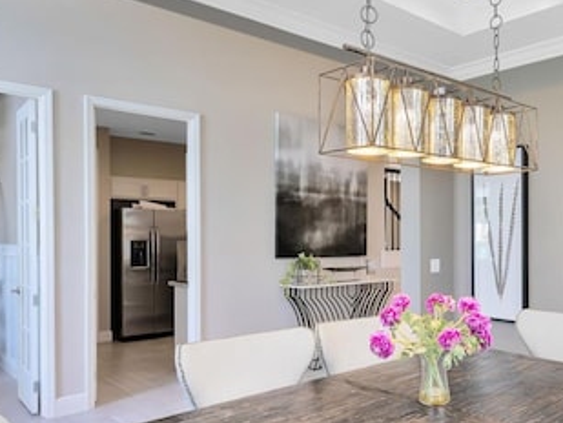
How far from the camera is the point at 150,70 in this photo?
4539mm

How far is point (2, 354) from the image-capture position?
6069 mm

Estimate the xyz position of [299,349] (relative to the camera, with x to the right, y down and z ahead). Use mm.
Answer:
(93, 608, 2339)

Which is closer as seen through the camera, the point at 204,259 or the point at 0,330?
the point at 204,259

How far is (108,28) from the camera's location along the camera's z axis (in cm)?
442

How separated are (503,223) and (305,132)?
2152 millimetres

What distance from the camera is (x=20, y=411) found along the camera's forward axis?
175 inches

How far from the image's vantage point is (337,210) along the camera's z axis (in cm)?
541

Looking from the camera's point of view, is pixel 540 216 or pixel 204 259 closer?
pixel 540 216

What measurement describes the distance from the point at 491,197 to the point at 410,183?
2.16ft

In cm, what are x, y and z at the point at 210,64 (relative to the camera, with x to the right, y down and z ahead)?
(-55, -123, 477)

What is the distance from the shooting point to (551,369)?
2.13 meters

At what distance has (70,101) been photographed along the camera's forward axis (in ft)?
14.1

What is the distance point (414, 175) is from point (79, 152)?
8.31 feet

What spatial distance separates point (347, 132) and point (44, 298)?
3.09m

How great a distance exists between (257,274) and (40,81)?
2.18 meters

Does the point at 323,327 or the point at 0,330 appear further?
the point at 0,330

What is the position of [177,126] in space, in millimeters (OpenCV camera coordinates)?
(-1169, -1006, 6838)

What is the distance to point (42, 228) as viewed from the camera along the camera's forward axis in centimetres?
422

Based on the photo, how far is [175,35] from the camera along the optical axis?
4.65m

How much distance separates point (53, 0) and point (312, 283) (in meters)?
2.91

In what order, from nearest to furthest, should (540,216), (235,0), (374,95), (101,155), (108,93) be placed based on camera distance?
(374,95)
(235,0)
(540,216)
(108,93)
(101,155)

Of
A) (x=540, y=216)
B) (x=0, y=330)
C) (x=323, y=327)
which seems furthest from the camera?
(x=0, y=330)
